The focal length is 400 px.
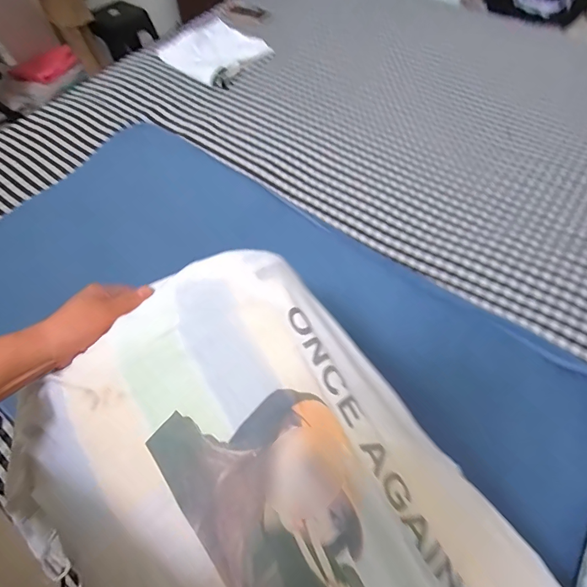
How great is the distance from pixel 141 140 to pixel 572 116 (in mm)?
1139

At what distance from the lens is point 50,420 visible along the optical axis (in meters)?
0.390

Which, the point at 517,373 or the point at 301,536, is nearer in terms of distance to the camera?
the point at 301,536

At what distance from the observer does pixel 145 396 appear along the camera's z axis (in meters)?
0.375

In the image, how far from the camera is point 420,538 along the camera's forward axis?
0.349 meters

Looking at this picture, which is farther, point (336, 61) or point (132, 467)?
point (336, 61)

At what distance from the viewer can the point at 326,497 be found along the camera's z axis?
34.3 cm

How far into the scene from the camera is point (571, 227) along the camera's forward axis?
841mm

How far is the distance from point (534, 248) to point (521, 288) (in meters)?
0.111

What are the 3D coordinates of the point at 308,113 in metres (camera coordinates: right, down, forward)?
(0.042, -0.487, 1.082)

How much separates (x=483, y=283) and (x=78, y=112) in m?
1.089

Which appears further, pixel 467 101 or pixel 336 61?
pixel 336 61

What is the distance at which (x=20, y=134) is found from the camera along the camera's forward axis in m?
1.022

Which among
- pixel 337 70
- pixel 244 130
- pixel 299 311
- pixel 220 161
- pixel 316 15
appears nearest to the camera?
pixel 299 311

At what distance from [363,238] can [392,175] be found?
0.681ft

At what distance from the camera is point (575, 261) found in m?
0.798

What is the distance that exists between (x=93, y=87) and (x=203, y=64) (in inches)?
13.14

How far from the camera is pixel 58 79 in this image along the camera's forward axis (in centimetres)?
200.1

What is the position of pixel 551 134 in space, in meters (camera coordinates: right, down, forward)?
(0.663, -0.408, 1.026)

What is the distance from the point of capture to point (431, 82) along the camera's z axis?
1.158 m

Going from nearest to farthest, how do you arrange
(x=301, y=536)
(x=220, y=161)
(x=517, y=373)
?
(x=301, y=536), (x=517, y=373), (x=220, y=161)

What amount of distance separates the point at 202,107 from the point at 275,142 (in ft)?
0.892

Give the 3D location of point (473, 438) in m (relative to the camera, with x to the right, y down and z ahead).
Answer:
(0.306, 0.246, 0.685)
